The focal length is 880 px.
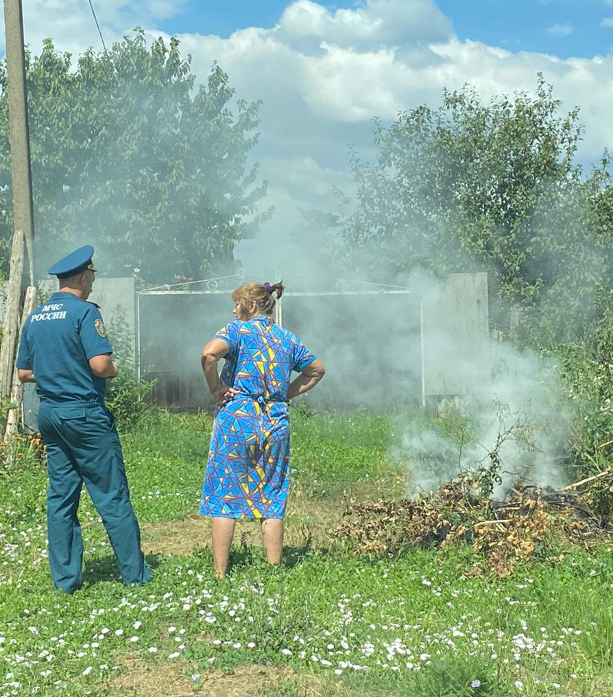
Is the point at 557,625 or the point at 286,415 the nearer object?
the point at 557,625

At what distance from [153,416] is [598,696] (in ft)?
28.1

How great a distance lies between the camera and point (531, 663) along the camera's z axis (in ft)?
12.5

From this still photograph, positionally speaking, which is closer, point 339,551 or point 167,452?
point 339,551

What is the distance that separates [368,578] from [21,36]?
722 cm

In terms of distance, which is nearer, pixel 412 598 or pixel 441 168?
pixel 412 598

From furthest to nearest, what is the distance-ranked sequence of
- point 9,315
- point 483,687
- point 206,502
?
point 9,315 → point 206,502 → point 483,687

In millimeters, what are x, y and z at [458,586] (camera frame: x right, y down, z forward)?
(865, 1357, 4987)

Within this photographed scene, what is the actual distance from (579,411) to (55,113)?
16.4 metres

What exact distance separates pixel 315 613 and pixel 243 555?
1058 mm

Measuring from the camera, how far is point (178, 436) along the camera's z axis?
10.3m

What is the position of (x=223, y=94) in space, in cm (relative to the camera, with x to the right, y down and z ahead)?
(-196, -602, 2073)

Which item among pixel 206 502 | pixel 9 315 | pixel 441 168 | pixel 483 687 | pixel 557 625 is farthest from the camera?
pixel 441 168

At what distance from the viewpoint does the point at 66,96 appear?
1997 cm

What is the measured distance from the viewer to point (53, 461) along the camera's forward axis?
496 centimetres

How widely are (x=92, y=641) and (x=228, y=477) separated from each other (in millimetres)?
1245

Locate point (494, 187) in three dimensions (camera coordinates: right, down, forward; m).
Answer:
(3.38, -2.89, 15.67)

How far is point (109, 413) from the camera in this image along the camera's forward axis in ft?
16.5

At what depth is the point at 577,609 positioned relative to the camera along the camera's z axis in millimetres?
4369

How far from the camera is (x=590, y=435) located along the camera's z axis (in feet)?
21.0

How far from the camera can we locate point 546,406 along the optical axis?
7031 millimetres

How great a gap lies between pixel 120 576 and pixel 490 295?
11065 millimetres

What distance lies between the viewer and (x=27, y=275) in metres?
9.34
